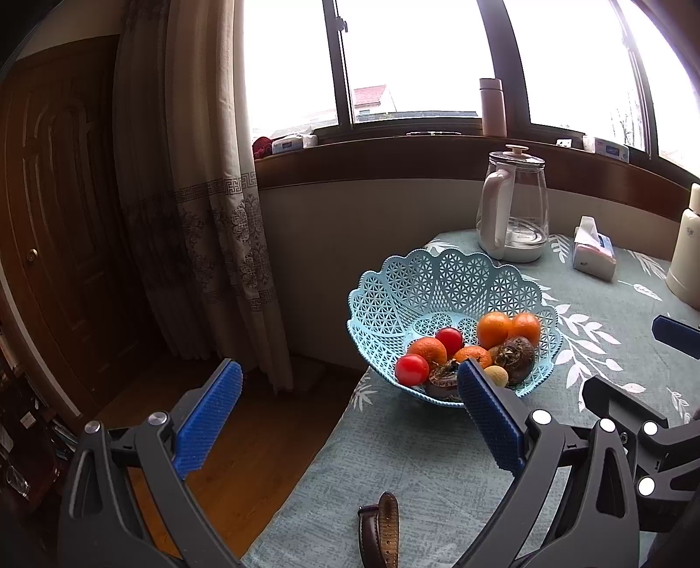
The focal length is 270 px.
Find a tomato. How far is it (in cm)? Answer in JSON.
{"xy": [411, 369], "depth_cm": 20.3}
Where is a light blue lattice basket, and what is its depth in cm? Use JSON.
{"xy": [419, 294], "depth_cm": 32.6}
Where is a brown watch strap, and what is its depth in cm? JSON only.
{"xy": [372, 515], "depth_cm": 12.8}
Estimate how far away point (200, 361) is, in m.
1.329
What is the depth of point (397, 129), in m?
0.713
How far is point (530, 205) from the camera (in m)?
0.384
